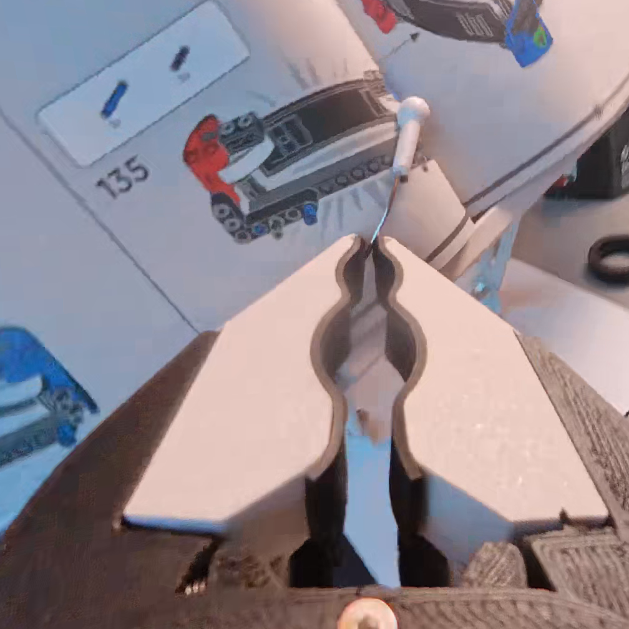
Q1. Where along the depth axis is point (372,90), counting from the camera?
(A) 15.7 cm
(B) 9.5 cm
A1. A

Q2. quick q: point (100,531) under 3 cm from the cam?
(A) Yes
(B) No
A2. B

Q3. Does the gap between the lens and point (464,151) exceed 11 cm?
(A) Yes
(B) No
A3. A

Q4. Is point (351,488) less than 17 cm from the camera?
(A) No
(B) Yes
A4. A

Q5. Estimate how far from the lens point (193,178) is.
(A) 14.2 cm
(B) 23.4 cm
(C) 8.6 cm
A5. A

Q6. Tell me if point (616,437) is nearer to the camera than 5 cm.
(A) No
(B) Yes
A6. A

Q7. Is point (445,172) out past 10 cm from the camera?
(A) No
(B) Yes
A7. B

